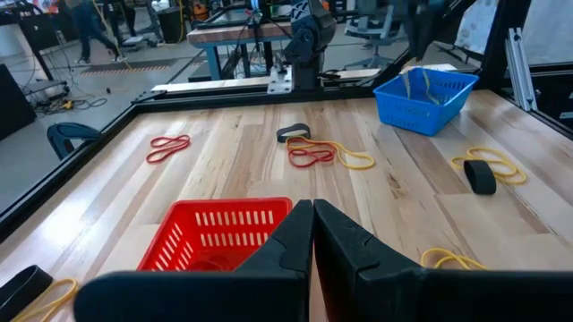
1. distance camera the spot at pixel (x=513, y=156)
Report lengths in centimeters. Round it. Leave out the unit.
38
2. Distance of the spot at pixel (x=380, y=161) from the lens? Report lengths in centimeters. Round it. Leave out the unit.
40
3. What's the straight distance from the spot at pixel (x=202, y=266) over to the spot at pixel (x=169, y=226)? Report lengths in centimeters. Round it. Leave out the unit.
5
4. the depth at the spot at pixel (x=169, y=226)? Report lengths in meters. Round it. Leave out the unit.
0.26
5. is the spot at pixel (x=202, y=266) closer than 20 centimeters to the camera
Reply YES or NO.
NO
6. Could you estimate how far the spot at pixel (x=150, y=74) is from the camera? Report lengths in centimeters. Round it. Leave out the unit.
387
